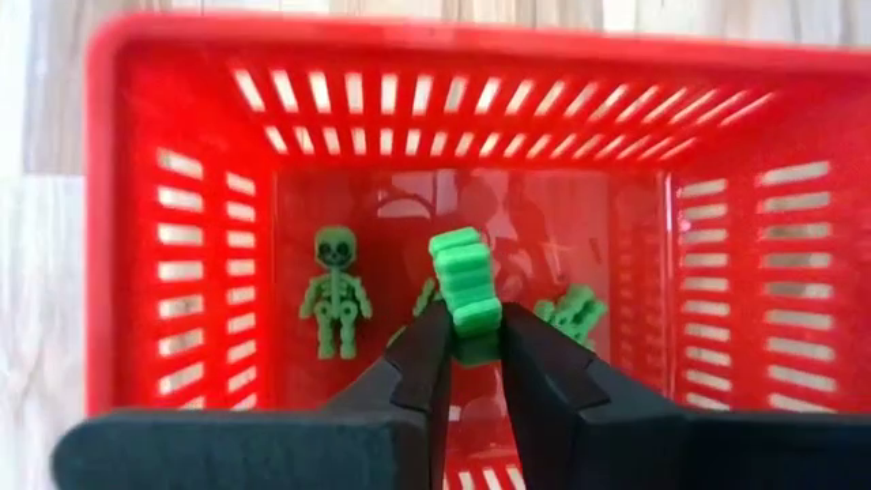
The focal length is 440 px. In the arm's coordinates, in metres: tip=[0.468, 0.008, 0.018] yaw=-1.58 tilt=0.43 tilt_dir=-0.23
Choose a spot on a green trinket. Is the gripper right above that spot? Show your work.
Green trinket: pixel (463, 283)
Where the gripper would land: (479, 325)
Error right in the picture ≈ -0.007 m
Error up in the picture ≈ 0.010 m
Picture right, in the arm's axes = (cos(yaw), sin(yaw)) = (cos(-1.58), sin(-1.58)) = (-0.009, -1.000)
Picture up, in the arm's axes = (-sin(yaw), cos(yaw)) = (1.000, -0.009)
Move = error right × picture right + error up × picture up = -0.007 × (-0.009, -1.000) + 0.010 × (1.000, -0.009) = (0.010, 0.007) m
Goal = tip + move = (0.468, 0.008) + (0.010, 0.007) = (0.478, 0.015) m
Distance to move = √(0.010² + 0.007²) = 0.012 m
Lined up (within 0.02 m)? 0.012 < 0.02, so yes
